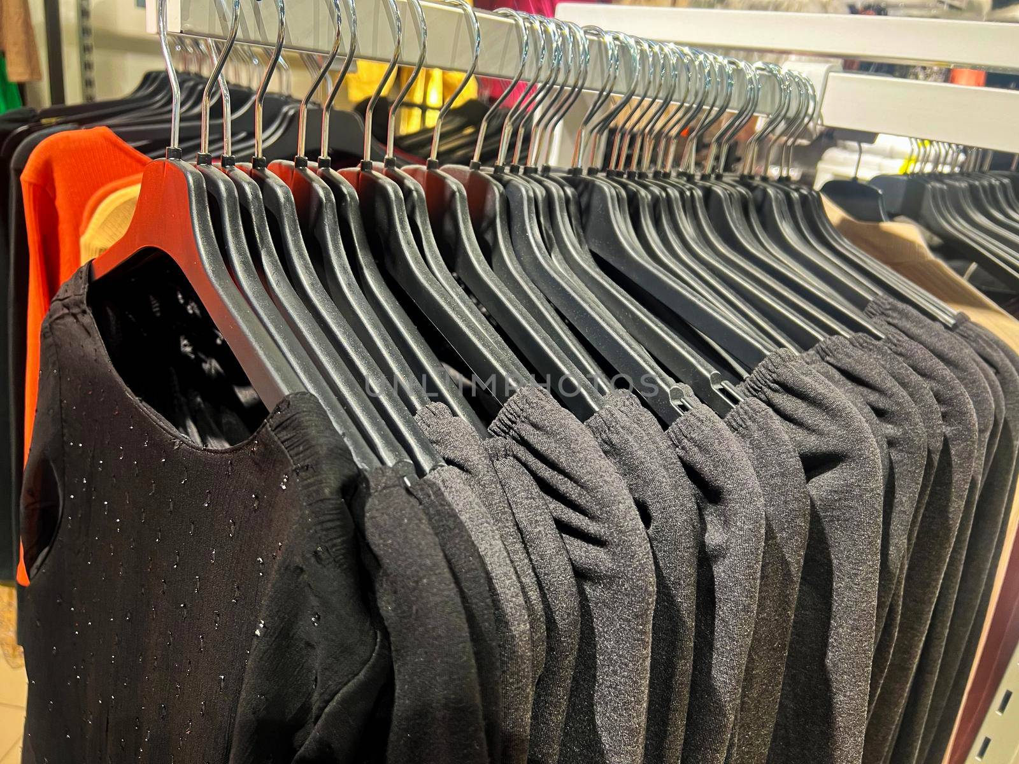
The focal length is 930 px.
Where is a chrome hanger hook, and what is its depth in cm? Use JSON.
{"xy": [512, 84], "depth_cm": 72.6}
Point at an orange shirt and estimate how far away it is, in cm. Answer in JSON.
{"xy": [61, 225], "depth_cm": 83.3}
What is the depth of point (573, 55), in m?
0.757
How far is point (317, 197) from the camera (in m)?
0.612
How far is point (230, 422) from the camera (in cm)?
73.7
